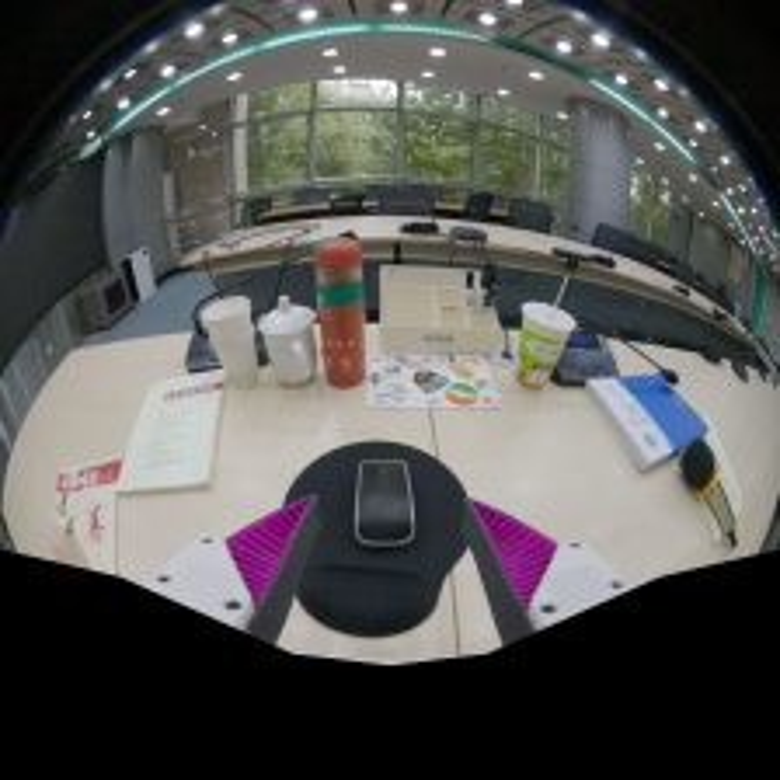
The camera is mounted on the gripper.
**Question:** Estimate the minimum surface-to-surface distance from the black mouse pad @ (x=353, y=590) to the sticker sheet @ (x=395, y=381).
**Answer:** 8.5 centimetres

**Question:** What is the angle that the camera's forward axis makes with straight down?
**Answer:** 50°

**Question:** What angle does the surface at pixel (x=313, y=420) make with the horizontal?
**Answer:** 0°

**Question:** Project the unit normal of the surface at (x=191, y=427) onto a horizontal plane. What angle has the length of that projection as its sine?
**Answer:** 1°

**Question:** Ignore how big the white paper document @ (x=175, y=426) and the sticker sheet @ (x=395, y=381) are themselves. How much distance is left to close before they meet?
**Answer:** 22.9 centimetres

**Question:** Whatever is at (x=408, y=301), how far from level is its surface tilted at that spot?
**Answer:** 31°

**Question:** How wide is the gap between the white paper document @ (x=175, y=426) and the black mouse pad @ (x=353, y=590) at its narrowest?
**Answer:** 10.4 centimetres

